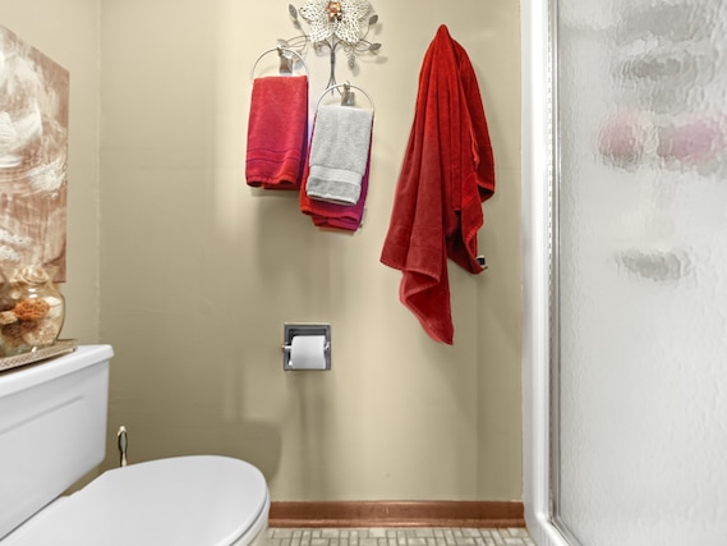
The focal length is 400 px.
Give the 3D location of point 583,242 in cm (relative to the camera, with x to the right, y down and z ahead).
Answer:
(57, -8, 102)

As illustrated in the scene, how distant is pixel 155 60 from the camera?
1348mm

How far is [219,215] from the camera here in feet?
4.42

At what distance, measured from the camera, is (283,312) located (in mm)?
1343

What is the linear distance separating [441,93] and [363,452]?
117 centimetres

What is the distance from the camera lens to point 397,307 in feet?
4.39

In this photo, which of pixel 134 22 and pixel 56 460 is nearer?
pixel 56 460

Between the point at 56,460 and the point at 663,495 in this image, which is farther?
the point at 56,460

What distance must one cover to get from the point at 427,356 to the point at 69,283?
1155 millimetres

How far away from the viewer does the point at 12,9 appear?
1.02 m

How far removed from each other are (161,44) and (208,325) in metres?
0.96

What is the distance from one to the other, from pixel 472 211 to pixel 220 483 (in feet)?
3.13

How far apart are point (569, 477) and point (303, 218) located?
3.63 ft

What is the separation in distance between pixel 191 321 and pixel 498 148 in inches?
47.3

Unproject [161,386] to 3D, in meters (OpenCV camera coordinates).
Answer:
(-0.68, 0.38, 1.35)

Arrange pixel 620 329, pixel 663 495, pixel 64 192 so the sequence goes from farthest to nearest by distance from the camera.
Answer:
pixel 64 192, pixel 620 329, pixel 663 495

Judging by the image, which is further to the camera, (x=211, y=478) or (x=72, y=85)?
(x=72, y=85)

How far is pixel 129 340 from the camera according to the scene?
4.43 ft

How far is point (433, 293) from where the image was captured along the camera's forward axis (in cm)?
119

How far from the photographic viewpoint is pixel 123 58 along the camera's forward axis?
1349 mm

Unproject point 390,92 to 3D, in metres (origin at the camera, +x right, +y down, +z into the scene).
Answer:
(0.09, -0.60, 1.33)

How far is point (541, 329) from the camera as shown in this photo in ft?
4.00

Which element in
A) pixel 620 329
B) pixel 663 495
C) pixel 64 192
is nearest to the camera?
pixel 663 495
